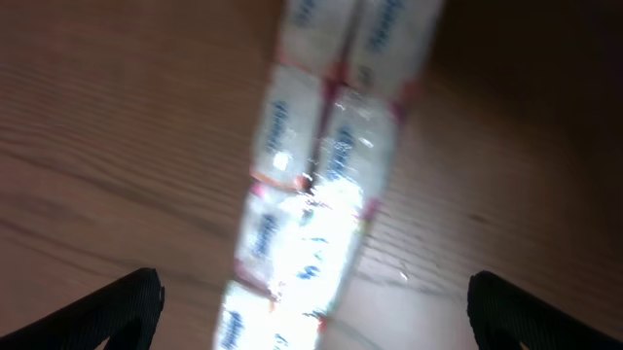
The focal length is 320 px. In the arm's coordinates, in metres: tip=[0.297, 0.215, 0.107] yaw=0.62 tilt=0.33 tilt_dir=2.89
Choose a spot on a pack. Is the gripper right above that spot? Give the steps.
Pack: at (321, 185)
Where the gripper would land: (337, 224)
Offset right in the image: about -0.008 m
Offset up in the image: about 0.018 m
Image right, in the arm's axes = (cos(yaw), sin(yaw)) = (cos(0.62), sin(0.62)) = (0.814, 0.581)
Image up, in the arm's axes = (-sin(yaw), cos(yaw)) = (-0.581, 0.814)
Move = offset right * image right + offset up * image up = -0.008 * (0.814, 0.581) + 0.018 * (-0.581, 0.814) = (-0.017, 0.010) m
Goal = tip + move = (0.297, 0.215) + (-0.017, 0.010) = (0.280, 0.225) m
Distance to move = sqrt((-0.017)^2 + 0.010^2) = 0.01972 m
Lined up (within 0.02 m)? 0.01972 < 0.02, so yes
